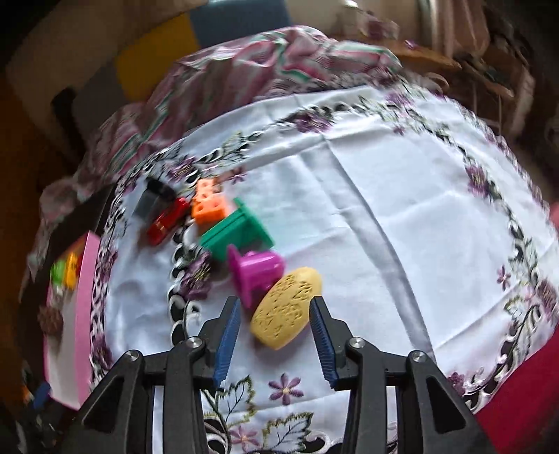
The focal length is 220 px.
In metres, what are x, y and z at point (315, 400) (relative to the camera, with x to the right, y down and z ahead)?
(0.033, 0.127, 0.138)

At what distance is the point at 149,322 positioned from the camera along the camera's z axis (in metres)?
0.205

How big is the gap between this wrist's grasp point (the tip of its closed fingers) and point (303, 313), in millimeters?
39

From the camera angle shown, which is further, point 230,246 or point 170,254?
point 170,254

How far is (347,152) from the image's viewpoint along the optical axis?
259mm

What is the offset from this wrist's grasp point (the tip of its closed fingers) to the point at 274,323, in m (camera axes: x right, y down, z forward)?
(-0.002, 0.025, 0.028)

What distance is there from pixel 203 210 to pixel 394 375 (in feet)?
0.795

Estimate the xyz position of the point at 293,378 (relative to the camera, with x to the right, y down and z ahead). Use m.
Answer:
(0.016, 0.111, 0.152)

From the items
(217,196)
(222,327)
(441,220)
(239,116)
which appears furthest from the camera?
(239,116)

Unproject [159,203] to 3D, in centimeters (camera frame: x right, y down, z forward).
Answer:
(-15.7, -5.5, 25.9)

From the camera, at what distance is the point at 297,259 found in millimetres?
207

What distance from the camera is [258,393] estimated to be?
0.491ft

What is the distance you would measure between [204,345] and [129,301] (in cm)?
22.2

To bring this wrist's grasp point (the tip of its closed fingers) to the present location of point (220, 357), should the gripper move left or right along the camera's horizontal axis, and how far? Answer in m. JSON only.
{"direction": "left", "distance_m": 0.022}

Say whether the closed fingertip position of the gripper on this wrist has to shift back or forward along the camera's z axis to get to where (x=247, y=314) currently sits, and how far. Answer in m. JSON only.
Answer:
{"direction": "forward", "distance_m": 0.061}

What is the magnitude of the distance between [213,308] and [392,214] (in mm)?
209

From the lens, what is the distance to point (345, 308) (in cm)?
17.3

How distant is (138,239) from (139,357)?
26.4cm

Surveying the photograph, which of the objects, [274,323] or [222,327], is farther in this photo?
[274,323]

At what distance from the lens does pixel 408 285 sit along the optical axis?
0.546 ft

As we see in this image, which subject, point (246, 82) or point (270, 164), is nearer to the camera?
point (270, 164)

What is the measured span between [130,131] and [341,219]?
2.336 ft

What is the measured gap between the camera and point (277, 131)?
12.10 inches

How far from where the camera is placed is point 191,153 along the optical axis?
1.128 ft

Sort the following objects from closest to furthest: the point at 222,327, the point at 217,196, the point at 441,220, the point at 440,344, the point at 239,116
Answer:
the point at 222,327 < the point at 440,344 < the point at 441,220 < the point at 217,196 < the point at 239,116

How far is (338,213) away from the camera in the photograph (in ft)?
0.726

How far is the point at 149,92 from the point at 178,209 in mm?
795
